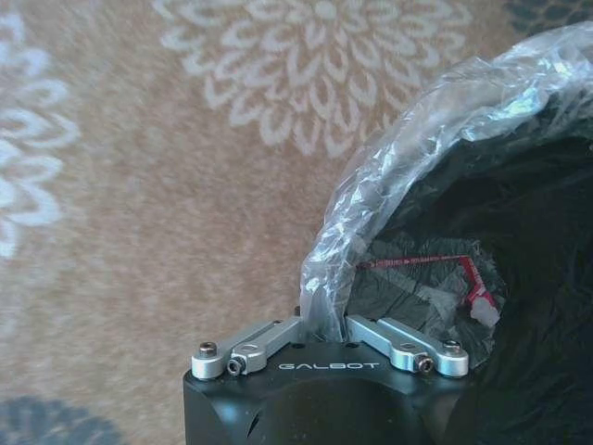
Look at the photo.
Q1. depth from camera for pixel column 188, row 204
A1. Around 44.1 centimeters

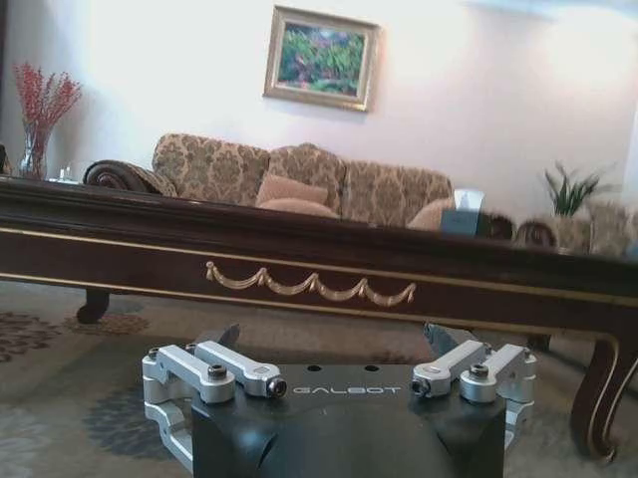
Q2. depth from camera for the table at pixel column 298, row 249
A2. Around 83.6 centimeters

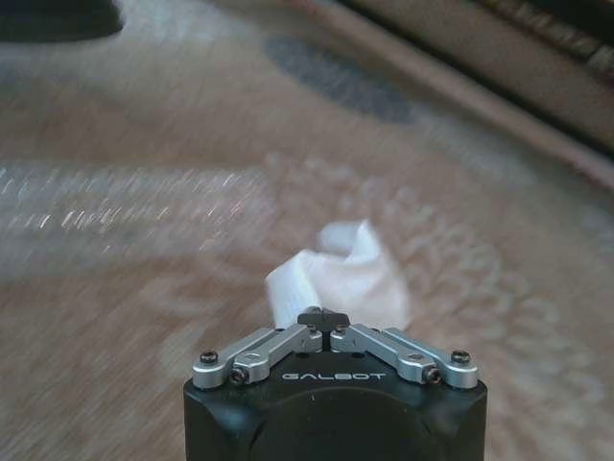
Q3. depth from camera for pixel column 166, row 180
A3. Around 33.7 centimeters

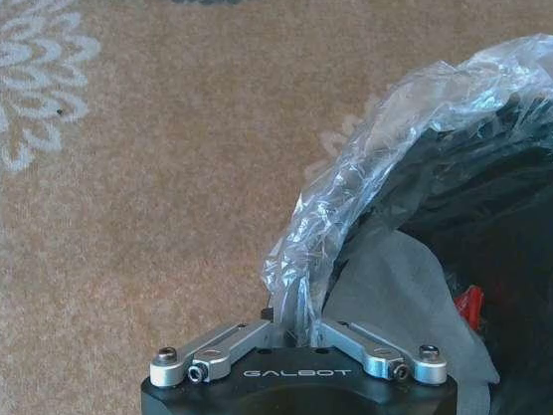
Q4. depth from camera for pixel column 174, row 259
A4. Around 47.6 centimeters

